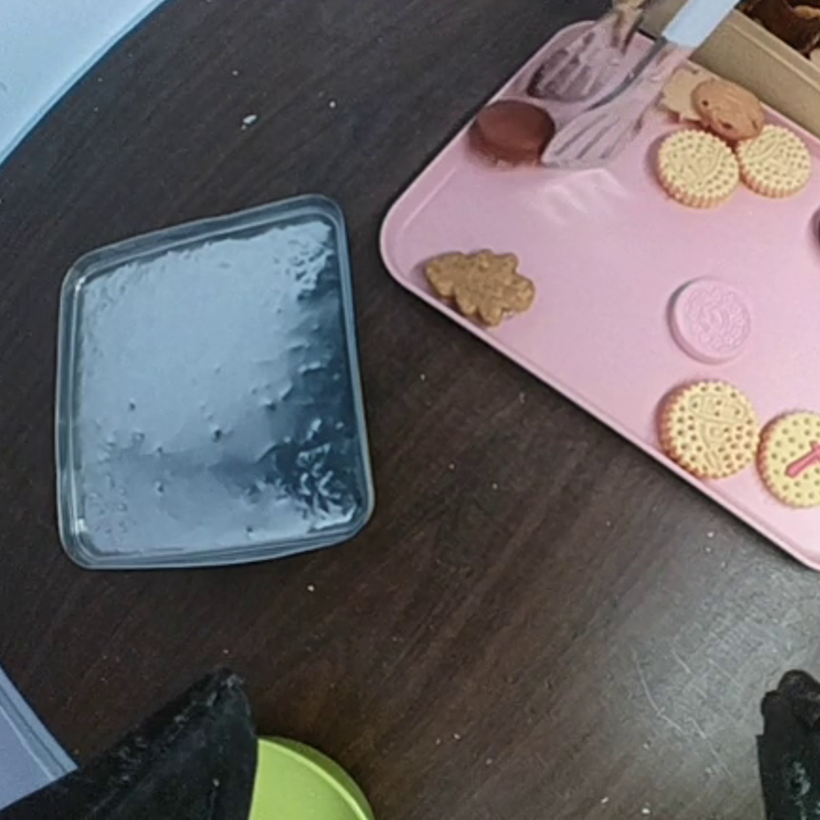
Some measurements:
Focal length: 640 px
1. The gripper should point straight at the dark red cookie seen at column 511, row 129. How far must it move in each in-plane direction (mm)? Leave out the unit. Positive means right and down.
(+2, -80)
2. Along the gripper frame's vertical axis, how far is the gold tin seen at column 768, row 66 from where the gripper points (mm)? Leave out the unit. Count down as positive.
-126
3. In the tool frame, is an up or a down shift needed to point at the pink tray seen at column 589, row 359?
down
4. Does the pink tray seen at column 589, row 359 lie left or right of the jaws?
right
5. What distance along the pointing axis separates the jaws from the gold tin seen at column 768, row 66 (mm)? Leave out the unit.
302
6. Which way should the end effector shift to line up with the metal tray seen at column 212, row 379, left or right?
left
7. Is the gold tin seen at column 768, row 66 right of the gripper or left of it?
right
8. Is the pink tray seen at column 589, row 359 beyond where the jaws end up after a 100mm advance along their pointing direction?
yes
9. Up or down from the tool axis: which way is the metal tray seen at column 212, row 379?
down
